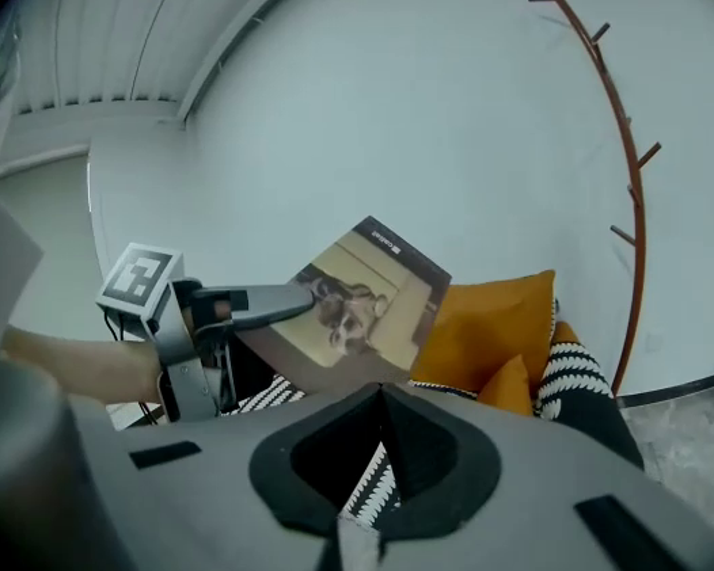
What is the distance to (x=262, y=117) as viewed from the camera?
3.400 ft

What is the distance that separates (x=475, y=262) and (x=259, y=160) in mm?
1355

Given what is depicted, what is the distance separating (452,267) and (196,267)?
5.443 ft

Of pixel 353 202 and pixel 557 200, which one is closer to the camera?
pixel 557 200

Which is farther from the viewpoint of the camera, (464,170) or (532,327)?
(464,170)

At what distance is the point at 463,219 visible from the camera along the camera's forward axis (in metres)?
0.632

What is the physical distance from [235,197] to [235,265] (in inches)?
20.19

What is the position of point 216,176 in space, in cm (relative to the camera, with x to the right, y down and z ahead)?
(-120.9, -90.0, 145.6)

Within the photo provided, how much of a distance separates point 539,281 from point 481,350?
243mm

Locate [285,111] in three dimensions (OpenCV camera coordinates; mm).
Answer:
(-429, -974, 930)

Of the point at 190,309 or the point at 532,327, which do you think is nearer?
the point at 190,309

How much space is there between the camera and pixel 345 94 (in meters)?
0.722

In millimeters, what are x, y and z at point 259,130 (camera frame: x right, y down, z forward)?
(-649, -982, 1079)

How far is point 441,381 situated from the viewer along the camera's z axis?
60.4 cm

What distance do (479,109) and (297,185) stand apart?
2.937 feet

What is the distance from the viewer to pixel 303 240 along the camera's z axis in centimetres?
106.8

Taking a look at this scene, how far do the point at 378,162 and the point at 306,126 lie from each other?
1.611ft

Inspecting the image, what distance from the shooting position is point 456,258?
2.226 ft

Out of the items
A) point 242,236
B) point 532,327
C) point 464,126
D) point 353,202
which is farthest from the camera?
point 242,236

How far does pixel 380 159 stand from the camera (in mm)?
740

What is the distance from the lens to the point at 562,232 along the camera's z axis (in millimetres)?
453

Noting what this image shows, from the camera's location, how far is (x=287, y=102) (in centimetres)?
90.3

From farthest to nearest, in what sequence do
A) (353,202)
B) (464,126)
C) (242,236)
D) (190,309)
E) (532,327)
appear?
(242,236) > (353,202) > (464,126) > (532,327) > (190,309)
